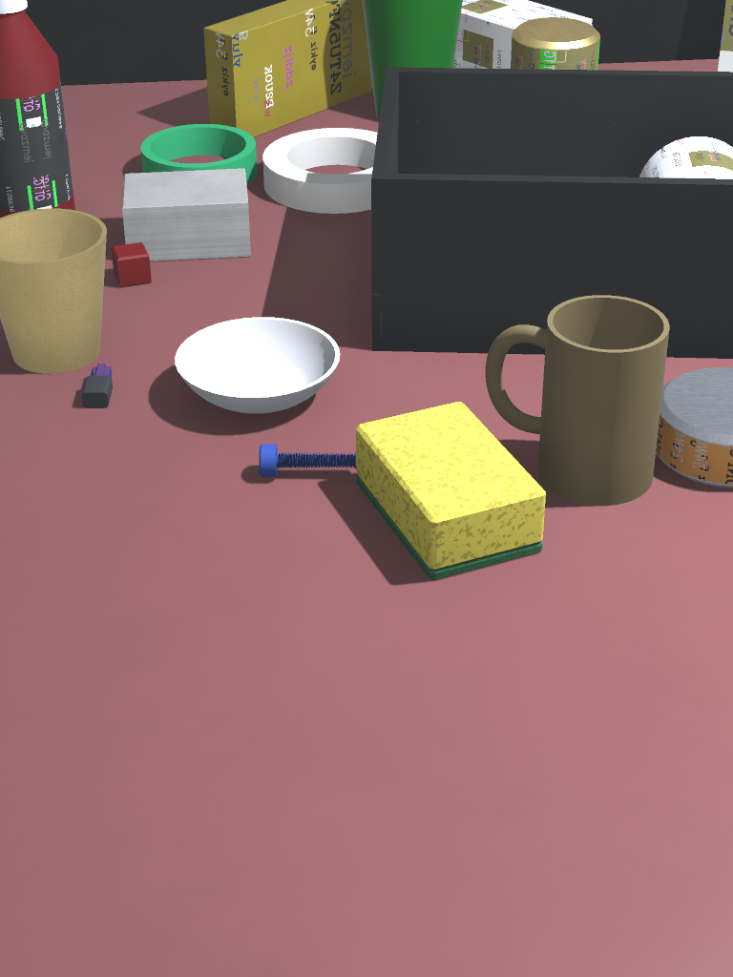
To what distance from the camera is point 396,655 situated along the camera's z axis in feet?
2.626

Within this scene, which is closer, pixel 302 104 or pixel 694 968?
pixel 694 968

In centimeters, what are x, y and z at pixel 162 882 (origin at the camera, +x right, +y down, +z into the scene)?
(-8.5, 16.5, 67.9)

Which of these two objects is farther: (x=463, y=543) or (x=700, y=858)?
(x=463, y=543)

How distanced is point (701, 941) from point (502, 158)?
678 millimetres

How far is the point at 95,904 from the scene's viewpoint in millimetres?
669

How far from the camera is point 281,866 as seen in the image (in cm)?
68.6

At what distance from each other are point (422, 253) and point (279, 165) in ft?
0.911

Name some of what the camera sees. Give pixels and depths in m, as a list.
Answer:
- box [285, 63]: 1.358 m
- bowl [257, 363]: 1.034 m

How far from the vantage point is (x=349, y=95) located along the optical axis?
1.433 meters

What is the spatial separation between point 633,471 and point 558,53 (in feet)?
1.403

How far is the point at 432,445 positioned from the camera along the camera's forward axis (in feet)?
2.913

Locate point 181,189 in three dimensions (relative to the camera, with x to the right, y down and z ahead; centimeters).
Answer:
(-13.3, -21.6, 116.9)

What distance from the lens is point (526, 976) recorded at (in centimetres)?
63.7

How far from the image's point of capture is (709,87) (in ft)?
3.746

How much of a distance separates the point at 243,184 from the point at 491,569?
17.30 inches

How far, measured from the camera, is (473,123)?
3.826 feet

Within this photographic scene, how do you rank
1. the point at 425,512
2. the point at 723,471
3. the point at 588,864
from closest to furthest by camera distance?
1. the point at 588,864
2. the point at 425,512
3. the point at 723,471
